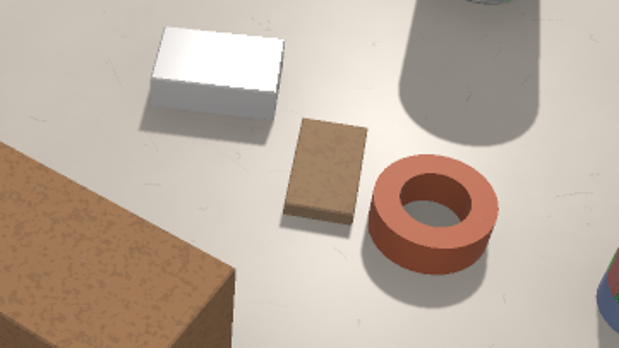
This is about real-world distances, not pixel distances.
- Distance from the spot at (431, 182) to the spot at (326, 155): 2.0 inches
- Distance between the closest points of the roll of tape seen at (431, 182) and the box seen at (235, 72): 2.7 inches
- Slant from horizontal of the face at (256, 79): 1 degree
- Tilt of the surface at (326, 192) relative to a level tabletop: 0 degrees
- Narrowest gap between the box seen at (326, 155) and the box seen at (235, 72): 0.6 inches
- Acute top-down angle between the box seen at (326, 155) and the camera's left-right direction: 82 degrees
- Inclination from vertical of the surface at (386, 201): 90 degrees
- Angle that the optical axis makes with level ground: 47 degrees
